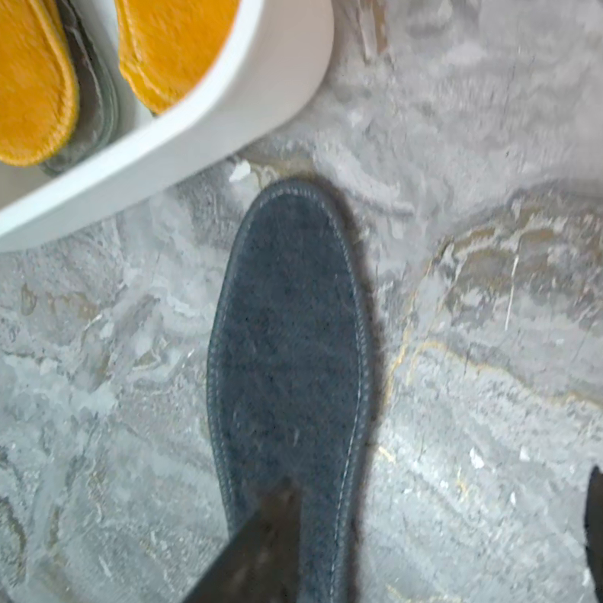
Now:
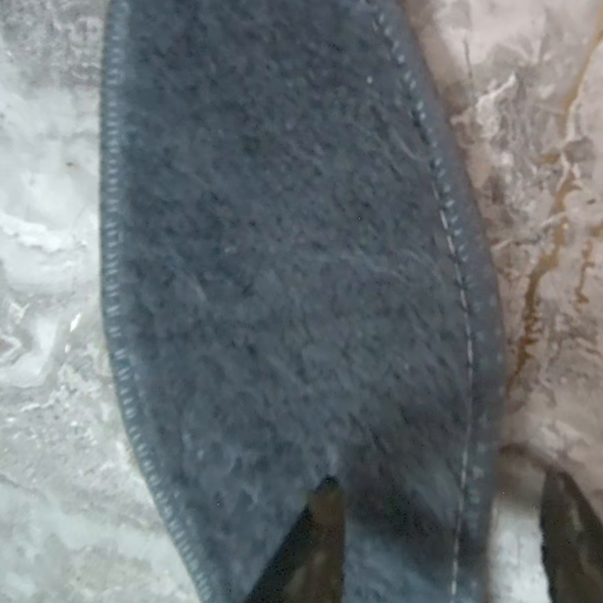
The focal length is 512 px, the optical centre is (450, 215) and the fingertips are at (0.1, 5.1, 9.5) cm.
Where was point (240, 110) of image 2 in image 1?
[286, 276]
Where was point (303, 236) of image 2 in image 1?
[301, 332]
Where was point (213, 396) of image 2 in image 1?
[250, 397]
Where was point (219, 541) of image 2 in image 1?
[238, 468]
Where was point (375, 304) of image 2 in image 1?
[324, 366]
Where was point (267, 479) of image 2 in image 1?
[266, 440]
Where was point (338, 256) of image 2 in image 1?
[314, 343]
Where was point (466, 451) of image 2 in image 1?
[352, 438]
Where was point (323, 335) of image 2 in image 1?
[302, 376]
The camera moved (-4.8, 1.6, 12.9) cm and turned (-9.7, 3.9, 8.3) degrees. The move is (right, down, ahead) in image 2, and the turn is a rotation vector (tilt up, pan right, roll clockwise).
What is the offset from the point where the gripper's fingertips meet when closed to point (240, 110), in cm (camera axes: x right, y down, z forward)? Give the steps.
Match in image 1: (286, 276)
Lens distortion: small, but non-square pixels can throw off triangulation
Estimated depth ~ 9.2 cm
Right of the camera ~ -3.8 cm
Down from the camera ~ -1.7 cm
From the fingertips = (right, down, depth) - fingertips = (-3.8, -1.7, 9.2) - (0.1, 5.1, 9.5) = (-3.9, -6.8, -0.3) cm
Would the fingertips close on that exact spot? no
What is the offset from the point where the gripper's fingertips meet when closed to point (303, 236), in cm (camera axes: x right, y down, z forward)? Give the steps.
Match in image 1: (301, 332)
Lens distortion: small, but non-square pixels can throw off triangulation
Estimated depth ~ 9.3 cm
Right of the camera = (x - centre x) * depth / focal length = (303 - 450) * 9.3 / 512 = -2.7 cm
Down from the camera = (y - centre y) * depth / focal length = (236 - 215) * 9.3 / 512 = 0.4 cm
From the fingertips = (right, down, depth) - fingertips = (-2.7, 0.4, 9.3) - (0.1, 5.1, 9.5) = (-2.8, -4.7, -0.2) cm
Would the fingertips close on that exact spot? no
